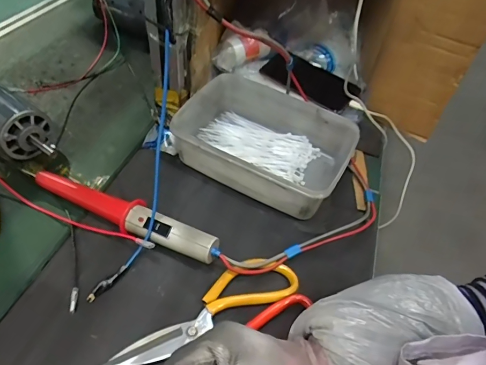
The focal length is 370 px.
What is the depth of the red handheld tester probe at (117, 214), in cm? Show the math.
Edges: (35, 178), (218, 247)
True size ≈ 22.8 cm
Apparent size = sqrt((218 - 35)^2 + (247 - 178)^2) = 196 px
Depth = focal length * true size / apparent size = 370 * 22.8 / 196 = 43.0 cm
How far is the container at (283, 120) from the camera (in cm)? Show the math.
Edges: (183, 105), (341, 177)
True size ≈ 23.6 cm
Apparent size = sqrt((341 - 183)^2 + (177 - 105)^2) = 174 px
Depth = focal length * true size / apparent size = 370 * 23.6 / 174 = 50.2 cm
